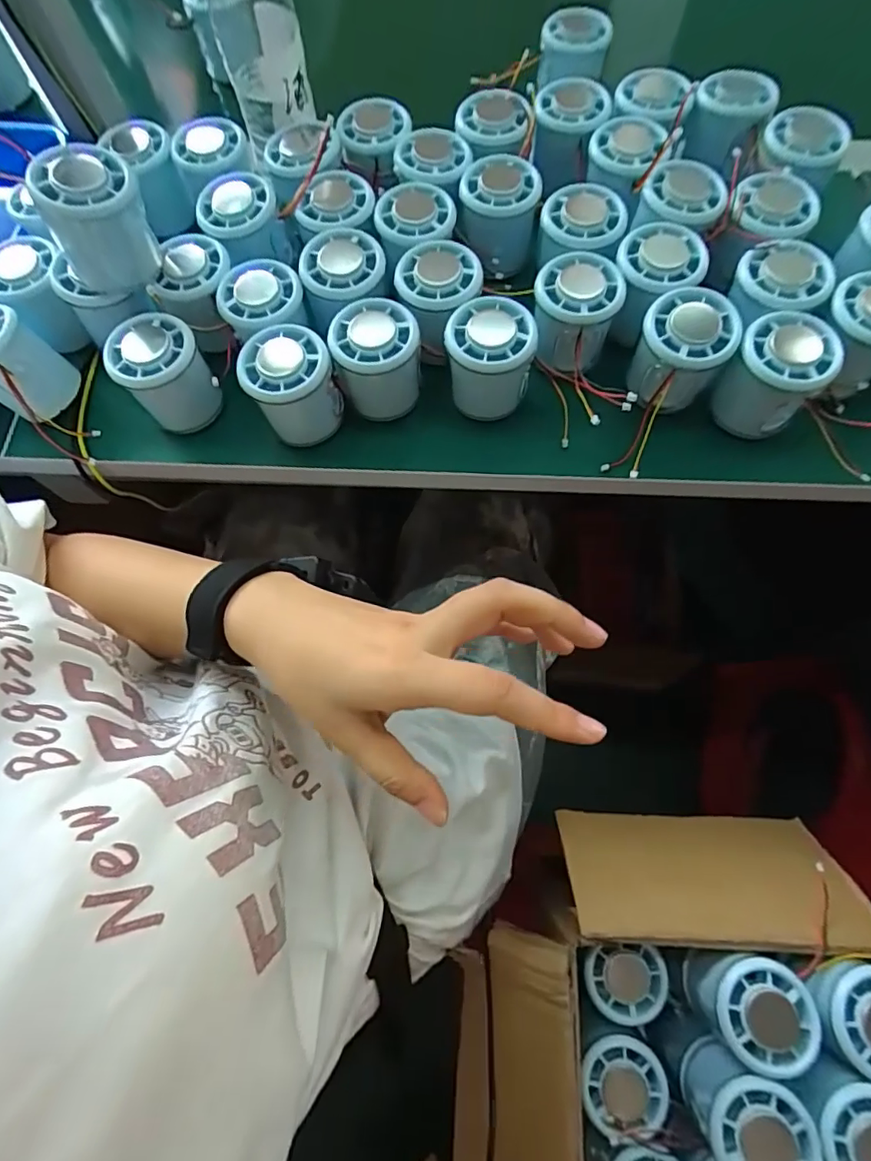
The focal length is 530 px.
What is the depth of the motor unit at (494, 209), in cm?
39.7
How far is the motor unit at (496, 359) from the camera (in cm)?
35.3
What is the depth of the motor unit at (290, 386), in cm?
35.2
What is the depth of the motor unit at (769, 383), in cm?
34.6
